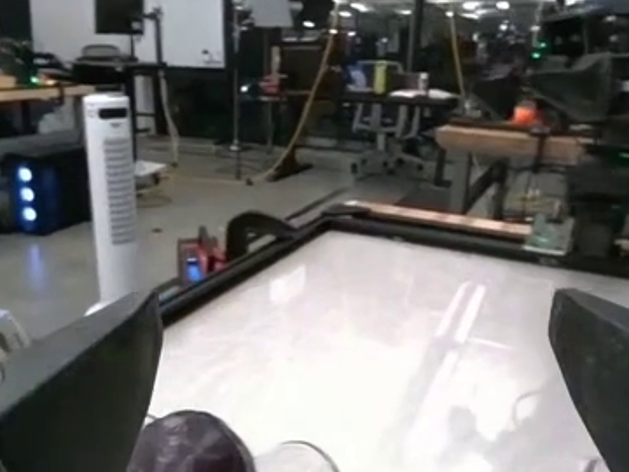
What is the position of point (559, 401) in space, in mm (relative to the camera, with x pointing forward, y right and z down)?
(444, 190, 128)

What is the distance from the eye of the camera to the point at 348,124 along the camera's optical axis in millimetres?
5271

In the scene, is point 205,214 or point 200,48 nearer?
point 205,214

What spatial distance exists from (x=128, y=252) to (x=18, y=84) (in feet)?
5.65

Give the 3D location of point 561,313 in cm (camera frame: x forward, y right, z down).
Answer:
(10.4, 4.5, 1.4)

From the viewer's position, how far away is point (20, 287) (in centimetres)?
262.1

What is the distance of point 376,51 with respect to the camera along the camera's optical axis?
4.46 metres

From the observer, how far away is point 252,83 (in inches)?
189.40

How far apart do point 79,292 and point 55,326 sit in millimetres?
332

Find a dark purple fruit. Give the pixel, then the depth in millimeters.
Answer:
(191, 469), 178 millimeters

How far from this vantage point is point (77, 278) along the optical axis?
108.17 inches

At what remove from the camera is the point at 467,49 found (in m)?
4.25

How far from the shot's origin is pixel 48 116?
3.78 m

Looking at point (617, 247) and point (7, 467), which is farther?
point (617, 247)

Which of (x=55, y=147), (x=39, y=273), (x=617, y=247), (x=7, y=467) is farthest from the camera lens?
(x=55, y=147)

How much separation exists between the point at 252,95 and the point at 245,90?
87 millimetres

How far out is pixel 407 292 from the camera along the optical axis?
631 mm

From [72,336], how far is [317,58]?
4.73 meters
